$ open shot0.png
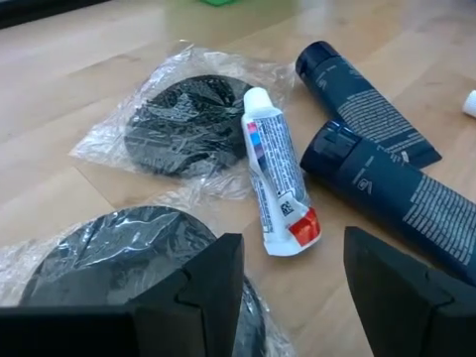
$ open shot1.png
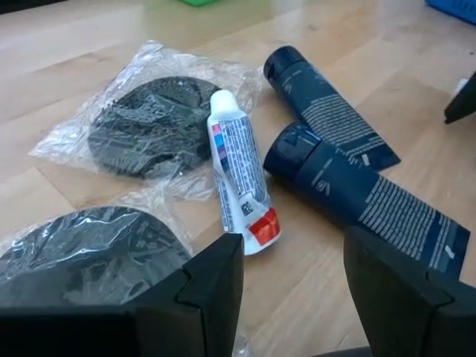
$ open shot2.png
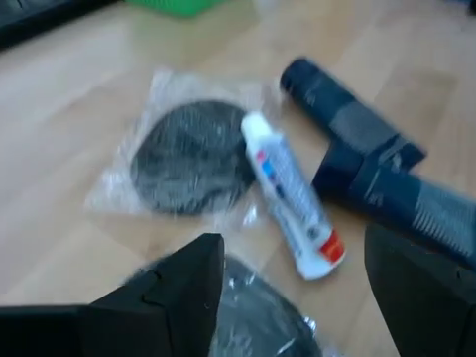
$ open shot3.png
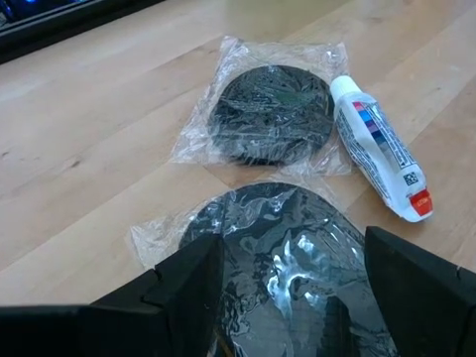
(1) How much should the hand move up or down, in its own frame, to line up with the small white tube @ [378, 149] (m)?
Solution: up by 0.02
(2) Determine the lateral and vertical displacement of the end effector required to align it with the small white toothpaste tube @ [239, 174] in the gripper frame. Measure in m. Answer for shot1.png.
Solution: left by 0.02, then up by 0.01
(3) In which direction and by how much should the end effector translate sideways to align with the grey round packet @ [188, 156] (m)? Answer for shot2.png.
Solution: left by 0.05
